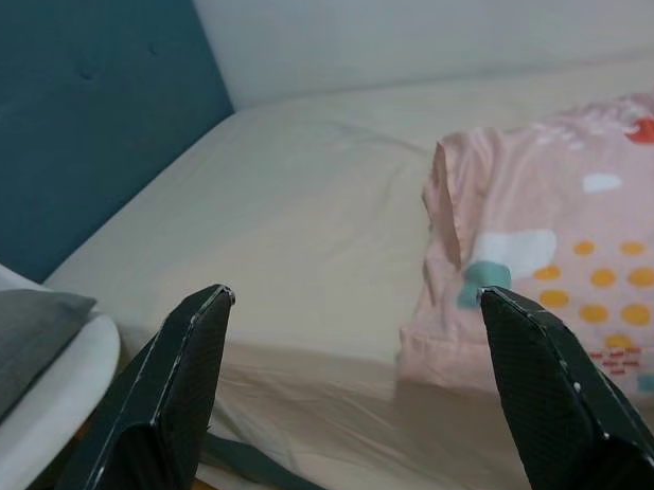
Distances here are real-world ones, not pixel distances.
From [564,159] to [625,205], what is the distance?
0.08 metres

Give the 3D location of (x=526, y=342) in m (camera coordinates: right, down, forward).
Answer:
(0.040, 0.019, 0.086)

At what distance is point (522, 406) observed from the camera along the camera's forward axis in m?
0.09

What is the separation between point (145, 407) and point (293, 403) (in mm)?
489

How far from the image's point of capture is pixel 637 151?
36.2 cm

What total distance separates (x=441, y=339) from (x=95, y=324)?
0.50 metres

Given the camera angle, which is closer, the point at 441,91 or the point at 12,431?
the point at 12,431

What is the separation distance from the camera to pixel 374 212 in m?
0.66

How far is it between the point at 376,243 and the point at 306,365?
0.630ft

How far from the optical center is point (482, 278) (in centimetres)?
34.7

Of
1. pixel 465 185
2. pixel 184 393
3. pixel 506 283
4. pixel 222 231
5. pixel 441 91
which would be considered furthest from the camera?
pixel 441 91

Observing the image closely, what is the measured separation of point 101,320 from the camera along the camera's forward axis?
618mm

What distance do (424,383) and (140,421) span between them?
1.114 feet

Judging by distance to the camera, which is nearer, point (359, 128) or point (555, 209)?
point (555, 209)

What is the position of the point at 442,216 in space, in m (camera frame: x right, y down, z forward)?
(0.140, -0.035, 0.522)

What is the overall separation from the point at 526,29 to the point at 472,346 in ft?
2.80

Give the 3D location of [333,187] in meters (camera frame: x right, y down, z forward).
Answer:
(0.011, -0.102, 0.765)

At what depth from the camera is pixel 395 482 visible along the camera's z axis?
0.50 m

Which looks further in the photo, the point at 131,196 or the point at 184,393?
the point at 131,196

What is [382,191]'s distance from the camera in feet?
2.32

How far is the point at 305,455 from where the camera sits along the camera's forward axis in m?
0.56

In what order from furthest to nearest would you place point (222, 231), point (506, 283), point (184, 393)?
point (222, 231), point (506, 283), point (184, 393)

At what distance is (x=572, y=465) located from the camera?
70 mm
